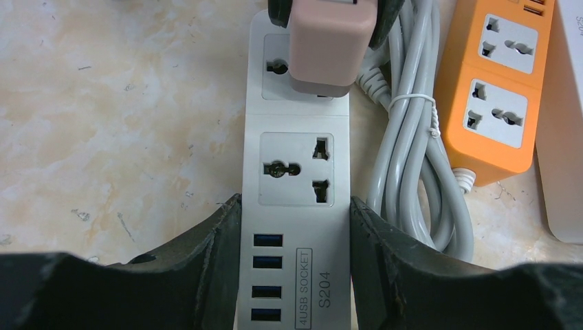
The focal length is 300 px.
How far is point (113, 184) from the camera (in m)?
0.165
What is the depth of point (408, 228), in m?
0.134
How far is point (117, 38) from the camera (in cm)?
18.9
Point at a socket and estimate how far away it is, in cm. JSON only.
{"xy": [294, 268], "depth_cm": 12.6}
